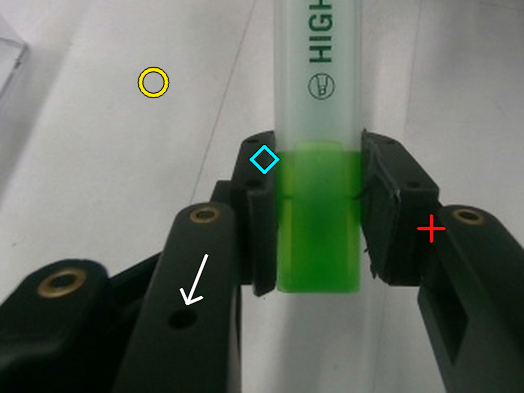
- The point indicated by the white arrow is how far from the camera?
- about 5.7 centimeters
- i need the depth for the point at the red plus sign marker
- about 7.9 centimeters
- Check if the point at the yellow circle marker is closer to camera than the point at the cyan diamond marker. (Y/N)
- N
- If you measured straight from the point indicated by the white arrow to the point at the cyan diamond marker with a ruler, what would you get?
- about 4.5 centimeters
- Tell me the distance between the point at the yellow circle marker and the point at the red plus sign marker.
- about 15.7 centimeters
